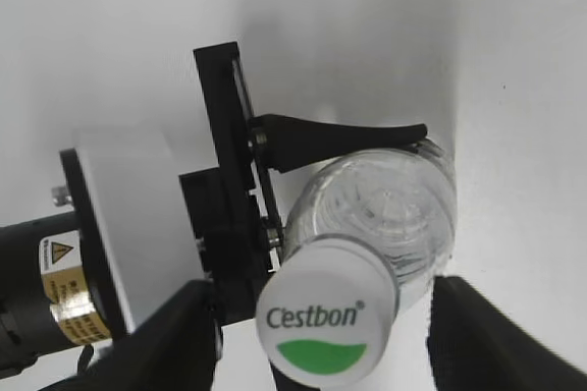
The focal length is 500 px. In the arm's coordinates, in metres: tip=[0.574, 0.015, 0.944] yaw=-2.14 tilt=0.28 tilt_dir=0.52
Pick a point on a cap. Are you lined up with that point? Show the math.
Cap: pixel (326, 327)
Spot straight below the gripper: (323, 315)
Gap right in the image ≈ 0.003 m
Gap up in the image ≈ 0.002 m
Image right, in the arm's axes = (cos(yaw), sin(yaw)) = (cos(-2.14), sin(-2.14)) = (-0.539, -0.842)
Image up, in the arm's axes = (-sin(yaw), cos(yaw)) = (0.842, -0.539)
Move = gap right × image right + gap up × image up = 0.003 × (-0.539, -0.842) + 0.002 × (0.842, -0.539) = (0.000, -0.004) m
Goal = tip + move = (0.574, 0.015) + (0.000, -0.004) = (0.574, 0.011) m
Length of the move = √(0.000² + (-0.004)²) = 0.004 m
Lined up (within 0.02 m)? 0.004 < 0.02, so yes
